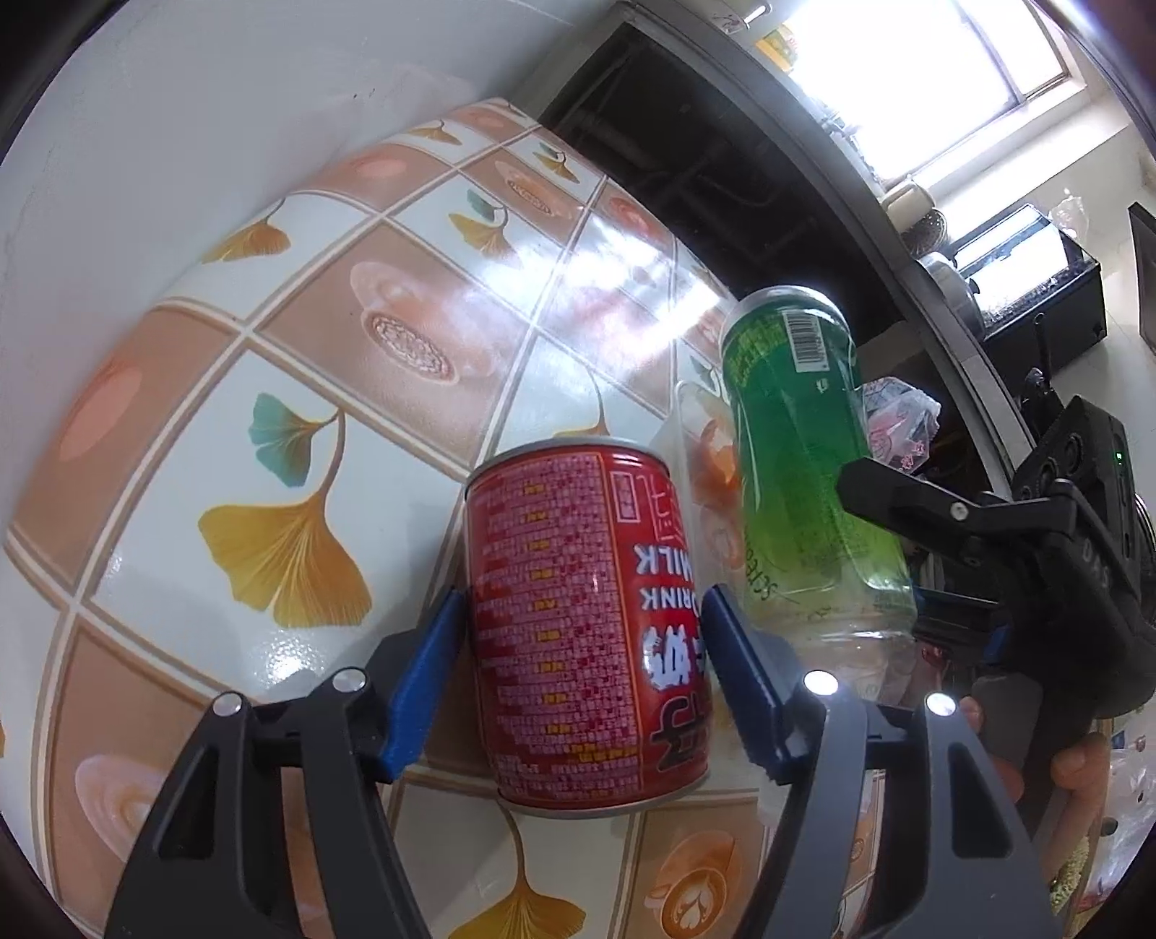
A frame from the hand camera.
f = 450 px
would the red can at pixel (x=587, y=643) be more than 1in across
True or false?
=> True.
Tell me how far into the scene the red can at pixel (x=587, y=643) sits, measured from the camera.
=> 9.0cm.
